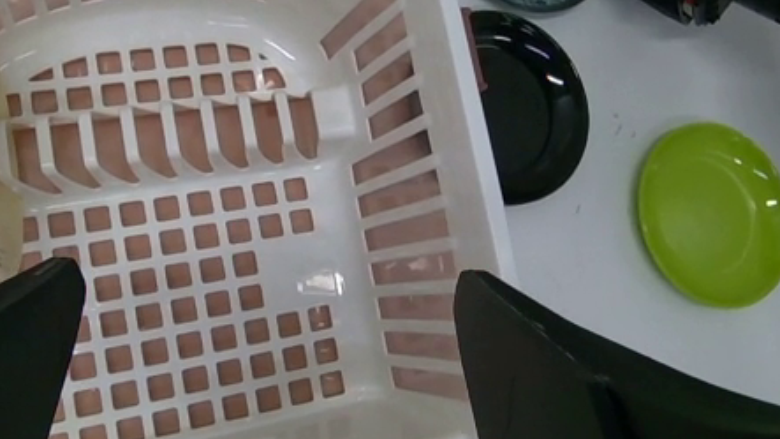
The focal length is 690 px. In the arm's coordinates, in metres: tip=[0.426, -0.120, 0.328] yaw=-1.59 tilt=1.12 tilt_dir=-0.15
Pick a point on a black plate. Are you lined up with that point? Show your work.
Black plate: at (536, 110)
Spot straight below the gripper: (158, 329)
Offset right in the image ≈ 0.279 m
Offset up in the image ≈ 0.171 m
Image right, in the arm's axes = (cos(yaw), sin(yaw)) = (cos(-1.59), sin(-1.59)) = (-0.019, -1.000)
Image up, in the arm's axes = (-sin(yaw), cos(yaw)) = (1.000, -0.019)
Move = offset right × image right + offset up × image up = 0.279 × (-0.019, -1.000) + 0.171 × (1.000, -0.019) = (0.166, -0.282) m
Target = tip + move = (0.426, -0.120) + (0.166, -0.282) = (0.592, -0.402) m
Distance to move = √(0.166² + (-0.282)²) = 0.327 m
Lined up (within 0.02 m)? 0.327 ≥ 0.02, so no
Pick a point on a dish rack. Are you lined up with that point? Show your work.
Dish rack: at (243, 131)
Spot straight below the gripper: (158, 329)
Offset right in the image ≈ 0.042 m
Offset up in the image ≈ 0.118 m
Image right, in the arm's axes = (cos(yaw), sin(yaw)) = (cos(-1.59), sin(-1.59)) = (-0.019, -1.000)
Image up, in the arm's axes = (-sin(yaw), cos(yaw)) = (1.000, -0.019)
Move = offset right × image right + offset up × image up = 0.042 × (-0.019, -1.000) + 0.118 × (1.000, -0.019) = (0.117, -0.044) m
Target = tip + move = (0.426, -0.120) + (0.117, -0.044) = (0.543, -0.164) m
Distance to move = √(0.117² + (-0.044)²) = 0.125 m
Lined up (within 0.02 m)? 0.125 ≥ 0.02, so no
